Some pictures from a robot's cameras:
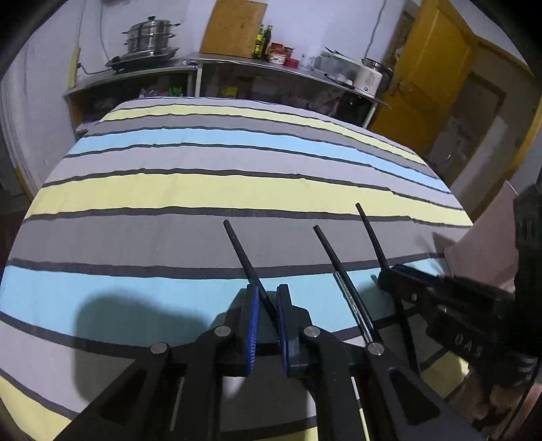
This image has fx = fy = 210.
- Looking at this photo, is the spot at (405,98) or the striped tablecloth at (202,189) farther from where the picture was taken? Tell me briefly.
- It would be the spot at (405,98).
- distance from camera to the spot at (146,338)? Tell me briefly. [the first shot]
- I'd say 9.3 cm.
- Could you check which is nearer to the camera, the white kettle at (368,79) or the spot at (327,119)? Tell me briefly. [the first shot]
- It looks like the spot at (327,119) is nearer.
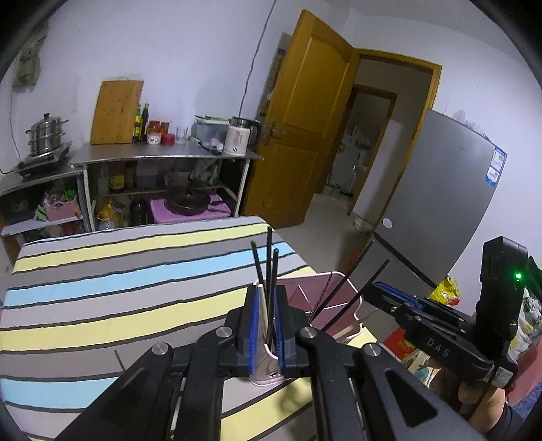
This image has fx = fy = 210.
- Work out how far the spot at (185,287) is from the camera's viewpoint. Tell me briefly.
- It's about 36.9 cm away.
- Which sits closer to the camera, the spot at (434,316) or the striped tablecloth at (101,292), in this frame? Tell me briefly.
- the spot at (434,316)
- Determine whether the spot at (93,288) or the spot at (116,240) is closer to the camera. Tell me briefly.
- Pretty sure it's the spot at (93,288).
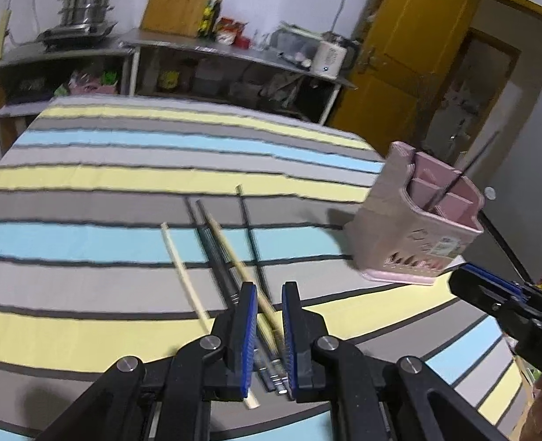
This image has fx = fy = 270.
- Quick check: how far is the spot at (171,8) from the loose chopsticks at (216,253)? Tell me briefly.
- Roughly 144.8 cm.
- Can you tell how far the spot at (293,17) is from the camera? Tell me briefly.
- Maybe 130.2 cm.
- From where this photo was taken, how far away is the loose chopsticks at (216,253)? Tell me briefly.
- About 26.7 cm.
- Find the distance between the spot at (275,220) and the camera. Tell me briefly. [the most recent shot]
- About 33.2 cm from the camera.
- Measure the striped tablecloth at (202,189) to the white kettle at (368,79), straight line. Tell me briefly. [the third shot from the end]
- I get 122.5 cm.
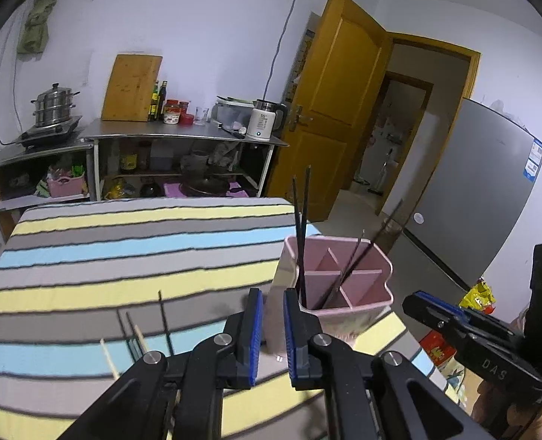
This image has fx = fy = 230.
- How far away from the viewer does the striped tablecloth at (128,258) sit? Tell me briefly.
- That's 33.7 cm.
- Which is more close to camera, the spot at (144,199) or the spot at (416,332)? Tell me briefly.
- The spot at (144,199).
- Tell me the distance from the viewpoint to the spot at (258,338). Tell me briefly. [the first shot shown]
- That's 11.0 cm.
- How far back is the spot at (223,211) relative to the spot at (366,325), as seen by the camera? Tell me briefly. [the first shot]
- Estimated 3.2 cm.
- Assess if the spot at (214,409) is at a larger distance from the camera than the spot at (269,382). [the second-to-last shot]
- Nope
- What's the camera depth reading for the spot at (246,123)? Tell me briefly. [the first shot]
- The camera is 26.7 cm from the spot at (246,123).
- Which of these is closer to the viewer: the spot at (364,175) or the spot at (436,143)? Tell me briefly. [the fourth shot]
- The closer one is the spot at (436,143).
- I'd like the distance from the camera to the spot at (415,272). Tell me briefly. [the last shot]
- Roughly 98.2 cm from the viewpoint.
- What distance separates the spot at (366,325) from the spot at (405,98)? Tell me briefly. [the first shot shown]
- Close to 160.2 cm.
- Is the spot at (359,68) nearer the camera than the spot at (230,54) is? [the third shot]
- Nope
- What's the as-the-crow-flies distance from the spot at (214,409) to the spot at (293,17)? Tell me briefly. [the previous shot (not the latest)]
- Straight line: 178.9 cm.
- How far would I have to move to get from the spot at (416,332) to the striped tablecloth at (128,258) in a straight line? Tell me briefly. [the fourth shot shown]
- 136.1 cm or so.
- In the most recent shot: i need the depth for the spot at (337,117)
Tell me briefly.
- Approximately 158.6 cm.
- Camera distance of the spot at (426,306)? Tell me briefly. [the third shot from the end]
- Close to 16.2 cm.
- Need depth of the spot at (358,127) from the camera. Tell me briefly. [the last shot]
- Its depth is about 177.0 cm.
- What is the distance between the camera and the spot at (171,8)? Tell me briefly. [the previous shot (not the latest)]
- About 102.5 cm.
